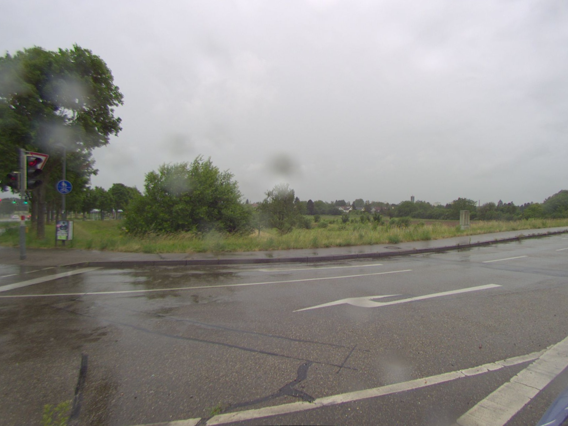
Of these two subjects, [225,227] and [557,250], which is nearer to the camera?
[557,250]

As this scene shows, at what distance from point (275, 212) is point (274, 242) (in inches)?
1319

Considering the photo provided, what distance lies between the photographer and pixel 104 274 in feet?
30.6

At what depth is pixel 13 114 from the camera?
1539 cm

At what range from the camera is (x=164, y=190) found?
22214mm

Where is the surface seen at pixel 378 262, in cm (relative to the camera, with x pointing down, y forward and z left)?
(149, 1083, -294)

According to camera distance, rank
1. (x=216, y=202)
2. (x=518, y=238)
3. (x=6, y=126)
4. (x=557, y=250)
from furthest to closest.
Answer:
(x=216, y=202)
(x=518, y=238)
(x=6, y=126)
(x=557, y=250)

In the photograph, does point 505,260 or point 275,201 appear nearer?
point 505,260

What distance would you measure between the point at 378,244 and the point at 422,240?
3.11 metres

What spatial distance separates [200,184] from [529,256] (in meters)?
17.9

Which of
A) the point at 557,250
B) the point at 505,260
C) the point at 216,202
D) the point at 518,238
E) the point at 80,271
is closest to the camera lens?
the point at 80,271

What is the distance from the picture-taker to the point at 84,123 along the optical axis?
17.7m

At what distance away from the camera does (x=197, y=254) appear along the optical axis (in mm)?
12536

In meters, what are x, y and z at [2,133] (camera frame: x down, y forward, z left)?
(-3.24, 15.32, 11.88)

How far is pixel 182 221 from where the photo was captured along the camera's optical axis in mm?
20733

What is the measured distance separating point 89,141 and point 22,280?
1138 cm

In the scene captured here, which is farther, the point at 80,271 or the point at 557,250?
the point at 557,250

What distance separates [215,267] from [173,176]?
48.2ft

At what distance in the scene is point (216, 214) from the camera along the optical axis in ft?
71.9

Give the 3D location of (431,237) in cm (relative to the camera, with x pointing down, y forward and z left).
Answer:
(121, 1773, -752)

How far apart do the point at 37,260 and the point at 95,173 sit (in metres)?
10.1

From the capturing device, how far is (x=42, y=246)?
16.7m

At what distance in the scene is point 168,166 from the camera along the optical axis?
2525cm
